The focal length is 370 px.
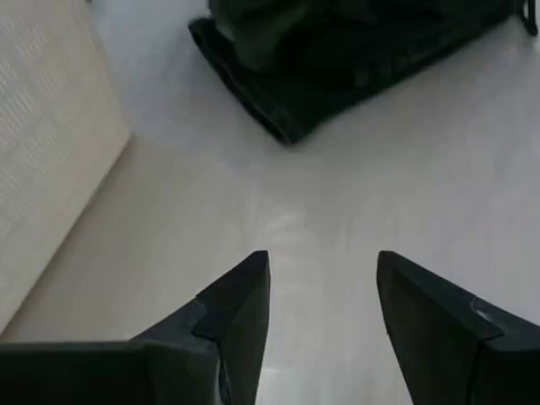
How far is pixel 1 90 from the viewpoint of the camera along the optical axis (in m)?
0.218

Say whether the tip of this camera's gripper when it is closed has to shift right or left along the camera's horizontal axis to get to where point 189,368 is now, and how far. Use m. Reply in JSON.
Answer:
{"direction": "left", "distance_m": 0.026}

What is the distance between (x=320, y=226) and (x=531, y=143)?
0.196 metres

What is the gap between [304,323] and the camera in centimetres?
23.3

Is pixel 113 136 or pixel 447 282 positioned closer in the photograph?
pixel 447 282

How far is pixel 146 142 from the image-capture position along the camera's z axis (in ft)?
1.136

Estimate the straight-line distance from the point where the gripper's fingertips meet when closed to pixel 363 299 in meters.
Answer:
0.144

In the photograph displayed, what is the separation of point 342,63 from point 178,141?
0.168 m

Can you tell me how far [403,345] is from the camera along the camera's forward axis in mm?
85

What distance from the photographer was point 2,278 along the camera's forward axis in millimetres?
243

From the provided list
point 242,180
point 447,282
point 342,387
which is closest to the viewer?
point 447,282

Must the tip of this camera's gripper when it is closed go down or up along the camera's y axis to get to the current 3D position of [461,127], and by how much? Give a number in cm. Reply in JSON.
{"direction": "up", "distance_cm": 8.6}

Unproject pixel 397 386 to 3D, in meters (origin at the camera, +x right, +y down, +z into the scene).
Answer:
(0.074, 0.107, 0.206)

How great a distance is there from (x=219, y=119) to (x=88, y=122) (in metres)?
0.113

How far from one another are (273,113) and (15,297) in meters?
0.244

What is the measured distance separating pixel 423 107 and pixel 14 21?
31.2 centimetres

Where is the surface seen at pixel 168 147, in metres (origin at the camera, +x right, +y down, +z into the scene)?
(-0.093, -0.050, 0.338)

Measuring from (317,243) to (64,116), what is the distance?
20.6cm

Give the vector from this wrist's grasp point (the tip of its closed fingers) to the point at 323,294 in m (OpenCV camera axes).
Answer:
(0.020, 0.041, 0.134)

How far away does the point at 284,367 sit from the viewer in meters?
0.220

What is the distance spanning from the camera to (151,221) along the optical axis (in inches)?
11.54

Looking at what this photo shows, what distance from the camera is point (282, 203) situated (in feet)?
0.950

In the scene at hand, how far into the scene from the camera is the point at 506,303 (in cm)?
22.5

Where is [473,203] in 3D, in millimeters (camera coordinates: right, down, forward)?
(155, 0, 269)

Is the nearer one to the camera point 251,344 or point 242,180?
point 251,344

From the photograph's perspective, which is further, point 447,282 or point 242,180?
point 242,180

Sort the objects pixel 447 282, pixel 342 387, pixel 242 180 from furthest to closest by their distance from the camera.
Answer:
1. pixel 242 180
2. pixel 342 387
3. pixel 447 282
